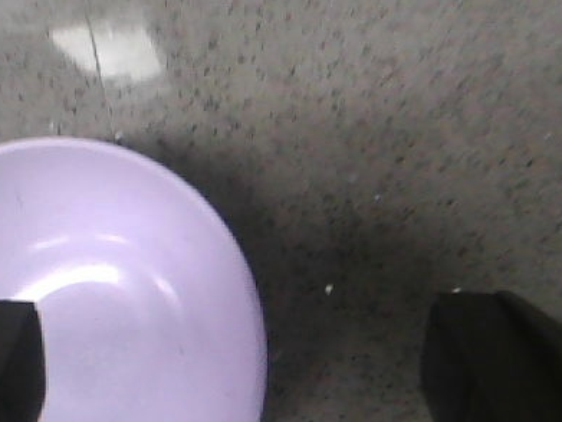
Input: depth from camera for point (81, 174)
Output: Maybe 0.234 meters.
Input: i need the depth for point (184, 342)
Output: I'd estimate 0.253 meters.
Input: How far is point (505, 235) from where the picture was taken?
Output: Depth: 0.286 meters.
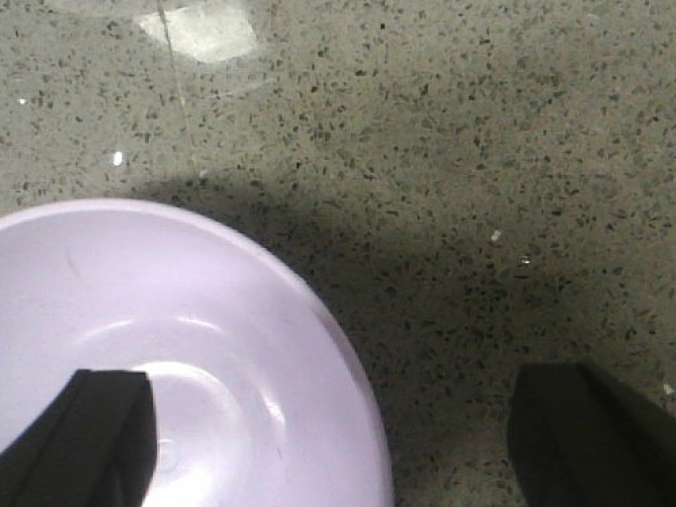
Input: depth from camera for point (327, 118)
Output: Maybe 0.218 meters.
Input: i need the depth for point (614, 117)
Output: I'd estimate 0.213 meters.
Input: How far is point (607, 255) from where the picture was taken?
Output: Depth: 0.208 meters.
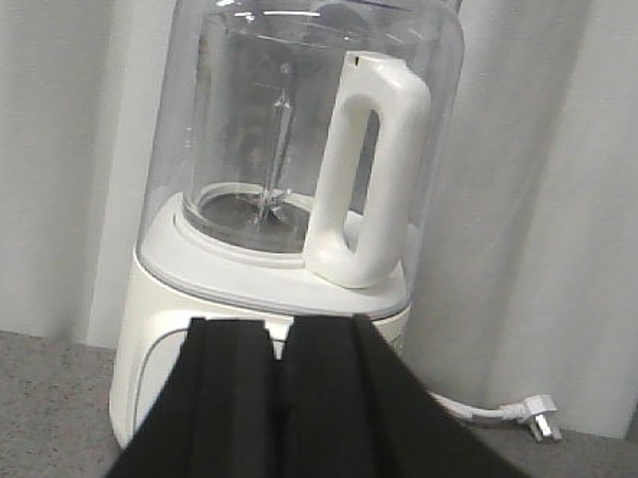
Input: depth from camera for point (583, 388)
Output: Maybe 0.690 meters.
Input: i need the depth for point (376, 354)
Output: I'd estimate 0.101 meters.
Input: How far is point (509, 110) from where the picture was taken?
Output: Depth: 0.602 meters.
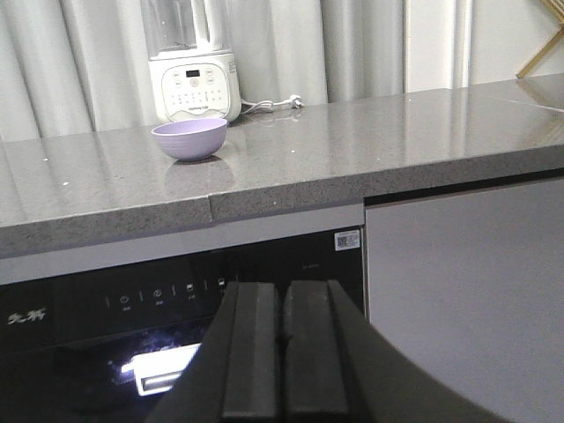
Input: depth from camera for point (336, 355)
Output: Maybe 0.086 meters.
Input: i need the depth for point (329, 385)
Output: I'd estimate 0.078 meters.
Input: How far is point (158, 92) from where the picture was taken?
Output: Depth: 1.006 meters.
